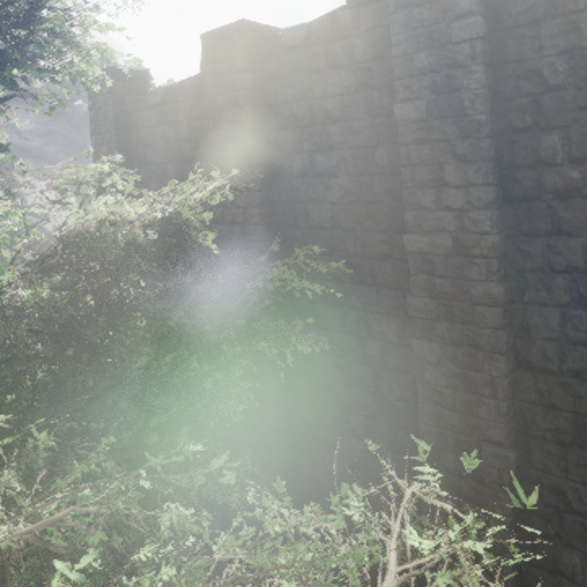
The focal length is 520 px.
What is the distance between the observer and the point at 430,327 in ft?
27.4

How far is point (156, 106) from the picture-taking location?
39.4 feet

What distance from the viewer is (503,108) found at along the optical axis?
7.34 meters

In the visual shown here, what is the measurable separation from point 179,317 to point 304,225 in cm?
477

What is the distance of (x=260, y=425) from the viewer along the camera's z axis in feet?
36.7

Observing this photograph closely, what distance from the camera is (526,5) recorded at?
6844mm

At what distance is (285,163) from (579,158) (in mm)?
4848

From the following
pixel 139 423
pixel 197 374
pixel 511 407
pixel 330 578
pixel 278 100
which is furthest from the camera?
pixel 278 100

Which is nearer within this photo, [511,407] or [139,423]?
[139,423]

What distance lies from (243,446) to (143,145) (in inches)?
297

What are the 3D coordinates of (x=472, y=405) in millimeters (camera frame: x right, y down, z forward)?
(2517, 1525, 8249)

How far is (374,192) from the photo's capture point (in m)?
8.84

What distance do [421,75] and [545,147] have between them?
1.92m

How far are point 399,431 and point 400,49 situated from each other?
626cm

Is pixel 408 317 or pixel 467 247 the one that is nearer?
pixel 467 247

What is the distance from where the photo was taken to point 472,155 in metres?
7.36

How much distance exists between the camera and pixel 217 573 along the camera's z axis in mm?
13071

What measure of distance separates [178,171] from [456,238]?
6885mm

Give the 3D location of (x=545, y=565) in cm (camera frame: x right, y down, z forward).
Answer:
(347, 370, 858)

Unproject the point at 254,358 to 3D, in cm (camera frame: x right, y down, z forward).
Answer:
(-84, 125, 1093)

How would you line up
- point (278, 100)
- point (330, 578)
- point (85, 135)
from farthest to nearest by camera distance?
point (85, 135) → point (278, 100) → point (330, 578)

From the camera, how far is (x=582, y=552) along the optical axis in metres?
8.21

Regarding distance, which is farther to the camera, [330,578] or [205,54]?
[205,54]
